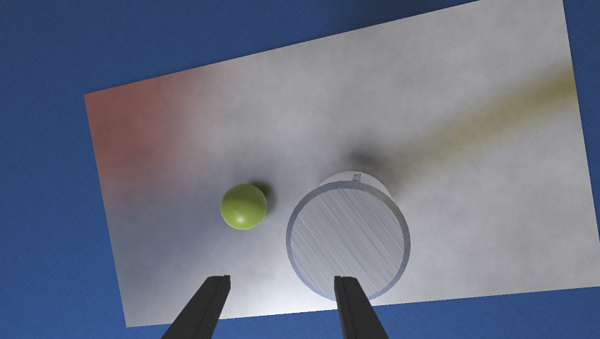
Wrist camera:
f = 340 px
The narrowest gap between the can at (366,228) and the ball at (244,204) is 3.7 centimetres.
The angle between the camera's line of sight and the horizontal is 79°.
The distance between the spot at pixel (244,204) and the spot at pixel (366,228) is 12.2 centimetres.
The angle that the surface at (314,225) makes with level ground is 0°.
